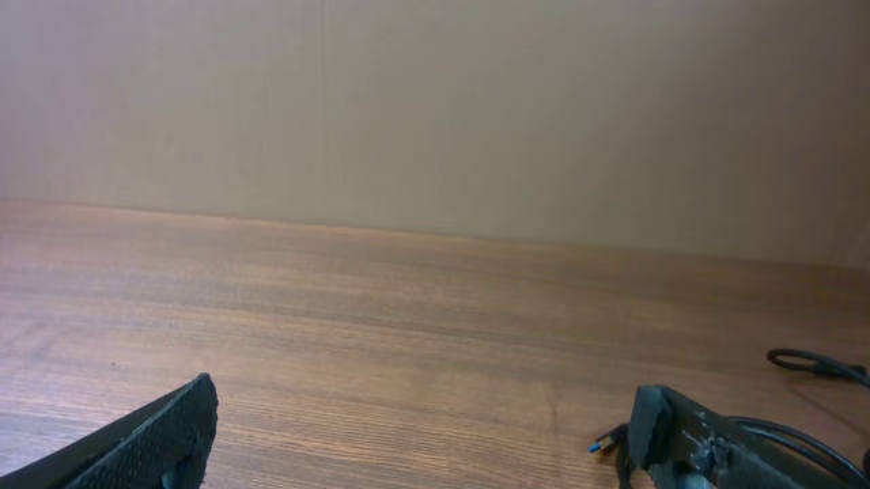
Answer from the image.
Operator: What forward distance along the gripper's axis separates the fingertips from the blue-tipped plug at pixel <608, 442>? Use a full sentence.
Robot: Measured along the approach axis, the fingertips are short of the blue-tipped plug at pixel <608, 442> by 15.5 cm.
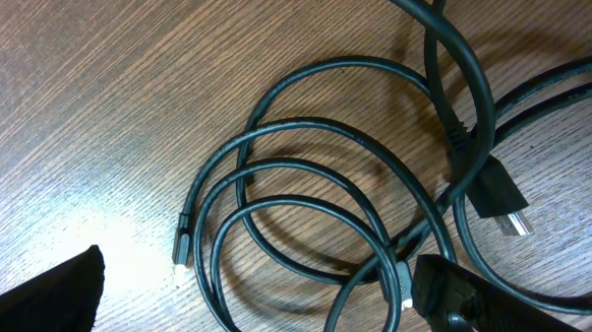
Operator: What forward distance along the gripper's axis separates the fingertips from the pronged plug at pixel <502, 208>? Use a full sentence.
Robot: Measured along the approach axis, the fingertips are short of the pronged plug at pixel <502, 208> by 3.8 cm.
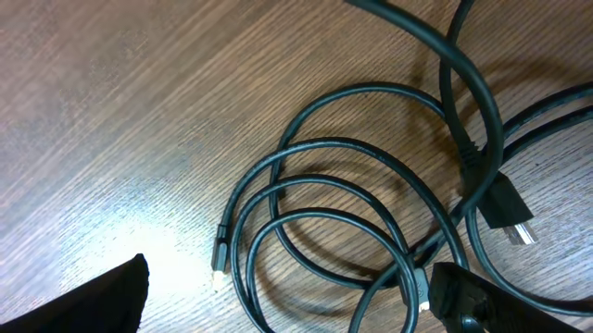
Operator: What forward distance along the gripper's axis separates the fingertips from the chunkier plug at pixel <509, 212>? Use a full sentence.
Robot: Measured along the approach axis, the fingertips are short of the chunkier plug at pixel <509, 212> by 4.0 cm.
